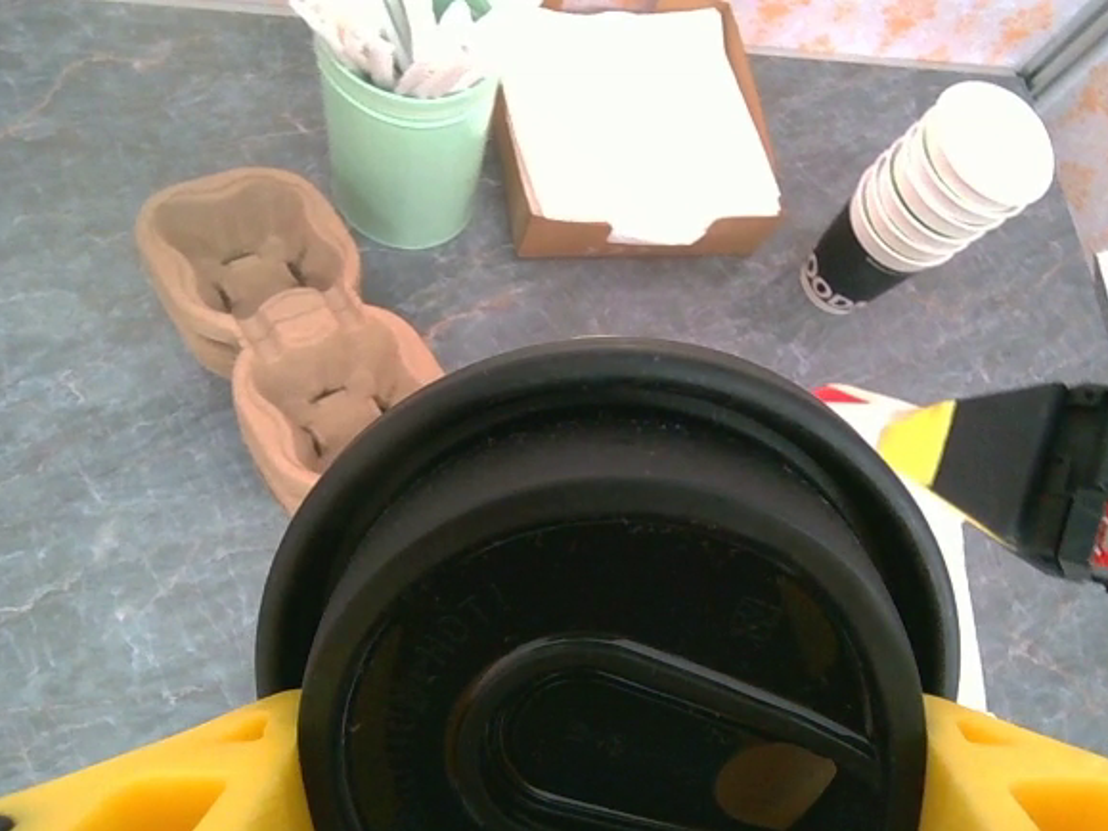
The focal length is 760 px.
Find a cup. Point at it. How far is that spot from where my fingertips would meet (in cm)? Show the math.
Where the fingertips would meet: at (608, 740), depth ≈ 9.4 cm
Cup: at (406, 154), depth ≈ 45.7 cm
Ahead = object depth − fingertip depth = 45.7 − 9.4 = 36.3 cm
Right of the fingertips ≈ -11.9 cm
Down from the fingertips ≈ -22.2 cm
Total distance = √(ahead² + right² + down²) = √(36.3² + (-11.9)² + (-22.2)²) = 44.2 cm
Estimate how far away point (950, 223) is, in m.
0.495
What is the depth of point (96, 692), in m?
0.432
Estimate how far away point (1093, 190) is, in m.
0.794
